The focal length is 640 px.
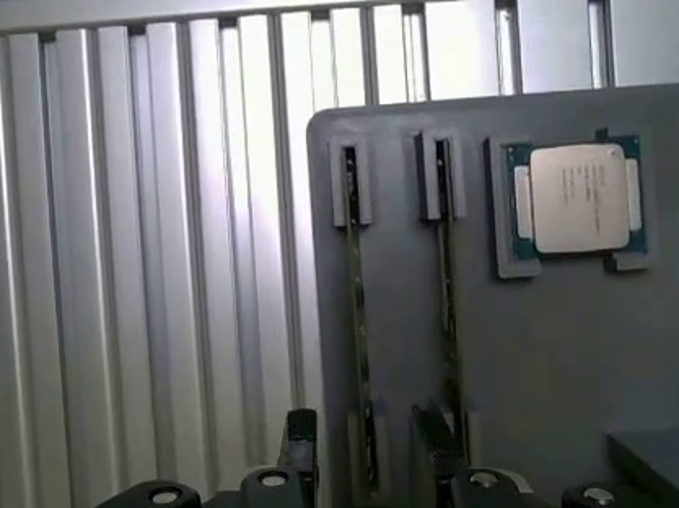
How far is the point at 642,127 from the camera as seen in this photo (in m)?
0.258

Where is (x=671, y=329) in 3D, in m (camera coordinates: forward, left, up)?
(0.271, -0.138, -0.031)

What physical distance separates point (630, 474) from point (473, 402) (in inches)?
2.79

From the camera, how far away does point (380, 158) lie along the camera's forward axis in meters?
0.267

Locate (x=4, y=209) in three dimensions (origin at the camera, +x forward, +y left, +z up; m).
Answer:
(0.274, 0.147, 0.020)

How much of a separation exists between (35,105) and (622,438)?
28.5 centimetres

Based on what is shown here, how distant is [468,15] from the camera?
273 millimetres

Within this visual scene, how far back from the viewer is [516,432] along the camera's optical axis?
0.271 metres

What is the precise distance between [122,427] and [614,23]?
0.273 m

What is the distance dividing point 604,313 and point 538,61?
11.0 centimetres

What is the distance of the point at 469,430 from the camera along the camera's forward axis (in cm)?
25.3

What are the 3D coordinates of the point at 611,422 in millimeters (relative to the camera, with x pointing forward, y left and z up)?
(272, -113, -70)

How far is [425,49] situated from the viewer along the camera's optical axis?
0.899 ft

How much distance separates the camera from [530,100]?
26.7 cm

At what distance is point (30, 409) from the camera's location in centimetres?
27.6

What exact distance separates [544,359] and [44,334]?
0.214 m

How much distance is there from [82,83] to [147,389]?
13.6 centimetres

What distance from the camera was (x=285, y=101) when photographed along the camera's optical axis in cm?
27.4
